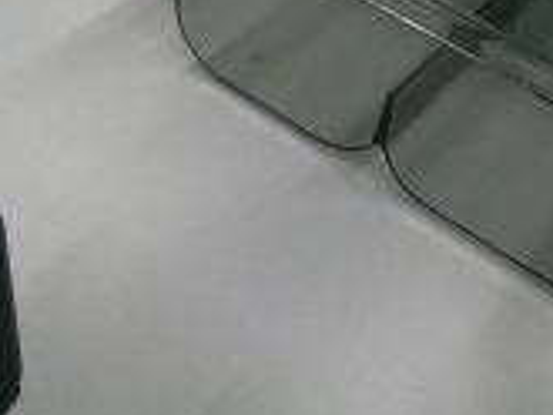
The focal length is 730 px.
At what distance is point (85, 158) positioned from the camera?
0.549 feet

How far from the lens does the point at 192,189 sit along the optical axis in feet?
0.538

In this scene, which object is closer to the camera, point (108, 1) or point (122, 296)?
point (122, 296)

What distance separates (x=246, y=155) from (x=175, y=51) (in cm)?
4.0

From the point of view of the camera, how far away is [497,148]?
0.136 metres

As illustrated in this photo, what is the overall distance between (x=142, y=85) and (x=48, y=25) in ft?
0.112

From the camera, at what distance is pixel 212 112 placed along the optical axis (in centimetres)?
17.9

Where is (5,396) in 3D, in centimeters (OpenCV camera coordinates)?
(-3.1, 2.2, 8.6)

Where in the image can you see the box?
[501,28]

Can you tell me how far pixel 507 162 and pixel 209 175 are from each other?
6.6 cm

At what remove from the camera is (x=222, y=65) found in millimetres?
178

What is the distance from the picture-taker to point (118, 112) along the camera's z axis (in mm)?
176

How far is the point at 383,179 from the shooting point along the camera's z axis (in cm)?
17.0

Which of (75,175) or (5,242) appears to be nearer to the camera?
(5,242)

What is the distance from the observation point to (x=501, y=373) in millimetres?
142

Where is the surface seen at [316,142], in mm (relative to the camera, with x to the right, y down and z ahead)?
(10, -16, 175)

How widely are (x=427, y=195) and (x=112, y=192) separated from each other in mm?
69

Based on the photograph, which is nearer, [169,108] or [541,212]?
[541,212]
